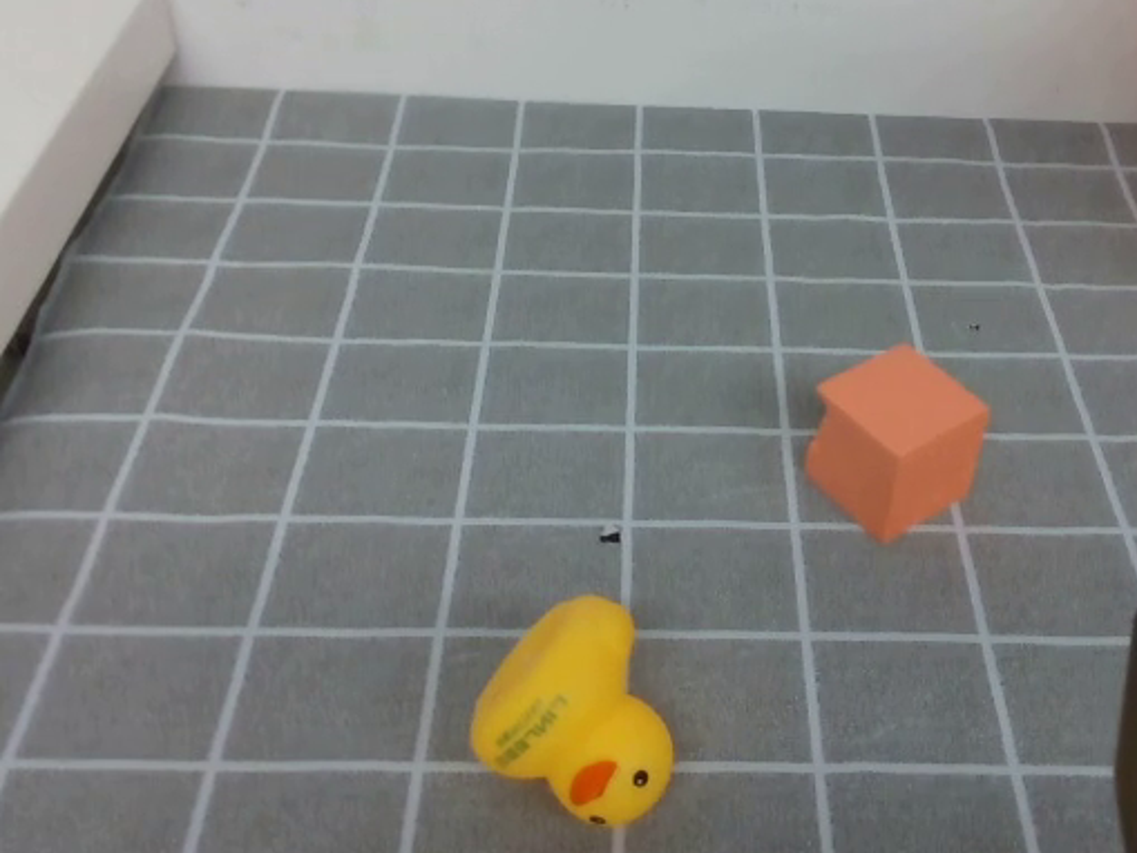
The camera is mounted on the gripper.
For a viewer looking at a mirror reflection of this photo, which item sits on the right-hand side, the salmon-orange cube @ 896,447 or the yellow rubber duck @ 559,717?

The yellow rubber duck

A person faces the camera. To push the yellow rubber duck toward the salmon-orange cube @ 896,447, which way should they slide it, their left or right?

Left

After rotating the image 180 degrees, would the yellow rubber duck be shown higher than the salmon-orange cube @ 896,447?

Yes

